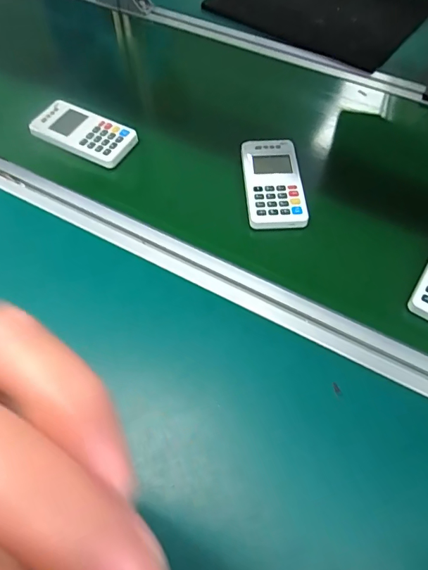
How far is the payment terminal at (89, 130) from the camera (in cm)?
57.9
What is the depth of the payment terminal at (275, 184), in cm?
53.4
